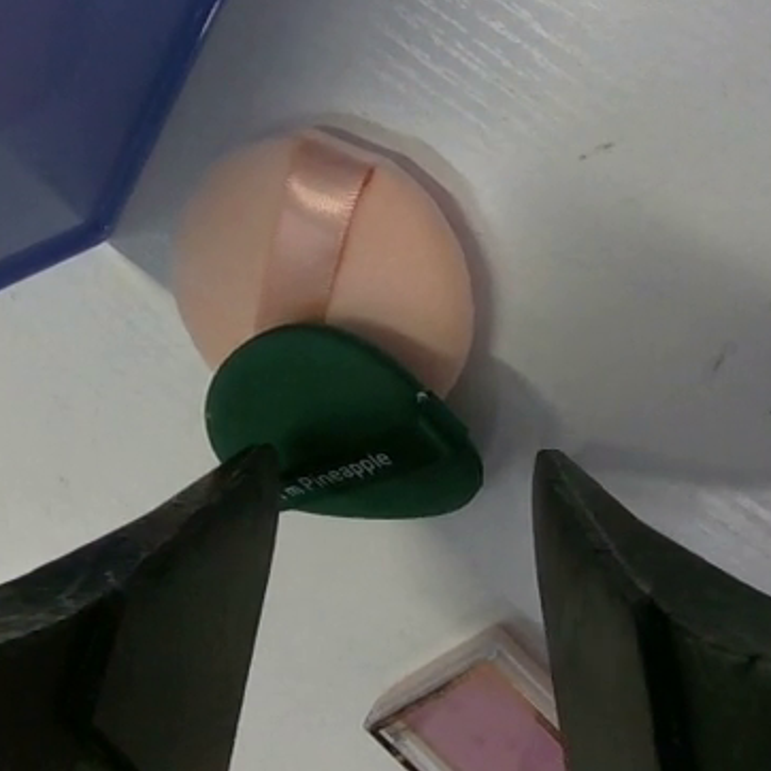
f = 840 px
### If the robot picked up the round peach puff seen at (320, 248), which way would it have to carry it in the image to reach the dark green compact seen at (341, 427), down or up?
(a) up
(b) down
(b)

### Which direction should the gripper move sideways to give the round peach puff seen at (320, 248) a wide berth?
(a) left
(b) right
(b)

### Would 1 cm of travel straight ahead put the fingertips further forward than the round peach puff seen at (320, 248)?
(a) No
(b) Yes
(a)

